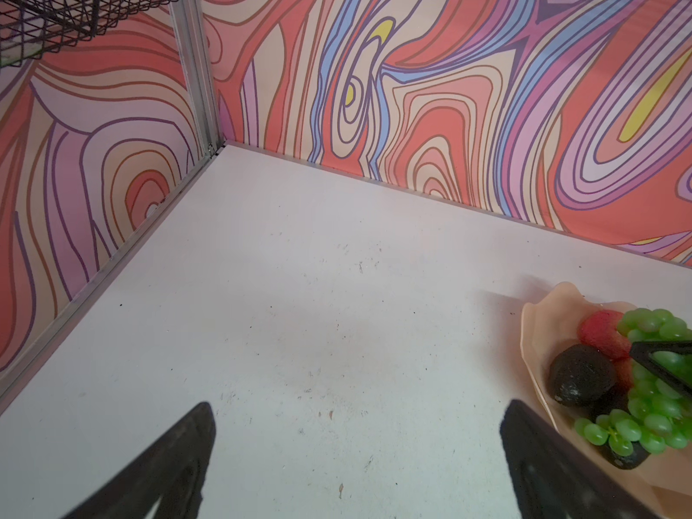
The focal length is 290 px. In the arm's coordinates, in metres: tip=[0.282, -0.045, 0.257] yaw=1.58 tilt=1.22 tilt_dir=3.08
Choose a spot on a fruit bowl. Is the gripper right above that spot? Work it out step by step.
Fruit bowl: at (683, 482)
Spot straight below the gripper: (299, 500)
Gap right in the image ≈ 0.400 m
Gap up in the image ≈ 0.012 m
Image right, in the arm's axes = (cos(yaw), sin(yaw)) = (cos(1.58), sin(1.58)) = (-0.009, 1.000)
Image up, in the arm's axes = (-sin(yaw), cos(yaw)) = (-1.000, -0.009)
Move = gap right × image right + gap up × image up = 0.400 × (-0.009, 1.000) + 0.012 × (-1.000, -0.009) = (-0.016, 0.400) m
Target = tip + move = (0.282, -0.045) + (-0.016, 0.400) = (0.266, 0.355) m
Length of the move = √((-0.016)² + 0.400²) = 0.400 m
Lined up (within 0.02 m)? 0.400 ≥ 0.02, so no
